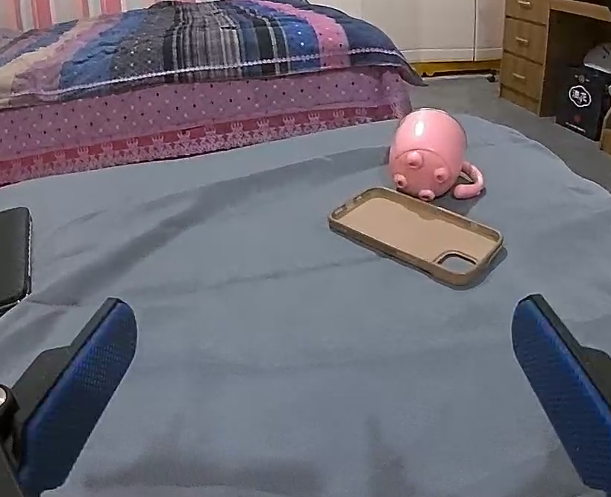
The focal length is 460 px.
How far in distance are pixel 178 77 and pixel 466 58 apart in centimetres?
226.3

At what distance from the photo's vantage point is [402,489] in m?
0.212

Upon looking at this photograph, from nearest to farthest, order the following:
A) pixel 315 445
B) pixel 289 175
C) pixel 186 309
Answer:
1. pixel 315 445
2. pixel 186 309
3. pixel 289 175

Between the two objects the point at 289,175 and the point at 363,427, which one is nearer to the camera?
the point at 363,427

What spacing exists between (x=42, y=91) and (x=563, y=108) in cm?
219.2

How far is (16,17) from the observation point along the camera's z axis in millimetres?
2472

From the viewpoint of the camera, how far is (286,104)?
4.119 ft

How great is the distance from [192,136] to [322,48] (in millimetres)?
445

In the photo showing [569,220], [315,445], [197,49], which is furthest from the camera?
[197,49]

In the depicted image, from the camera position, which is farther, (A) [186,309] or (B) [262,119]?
(B) [262,119]

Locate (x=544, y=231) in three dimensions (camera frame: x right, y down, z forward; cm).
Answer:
(21.7, -0.9, 38.1)

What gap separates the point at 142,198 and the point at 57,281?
145 millimetres

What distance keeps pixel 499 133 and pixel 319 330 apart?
0.407 meters

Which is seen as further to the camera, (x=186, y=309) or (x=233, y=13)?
(x=233, y=13)

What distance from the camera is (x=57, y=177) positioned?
50.4 cm

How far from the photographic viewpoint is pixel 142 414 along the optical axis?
25.6cm

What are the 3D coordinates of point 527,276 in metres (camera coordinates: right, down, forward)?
(0.174, 0.027, 0.335)

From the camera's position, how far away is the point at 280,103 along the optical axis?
49.28 inches

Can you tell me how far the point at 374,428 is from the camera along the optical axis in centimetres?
24.5

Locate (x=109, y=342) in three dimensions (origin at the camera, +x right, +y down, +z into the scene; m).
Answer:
(-0.047, 0.024, 0.104)

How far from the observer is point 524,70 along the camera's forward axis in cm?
209.7

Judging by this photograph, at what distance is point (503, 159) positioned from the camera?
0.503m

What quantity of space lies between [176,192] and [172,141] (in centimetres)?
85.0
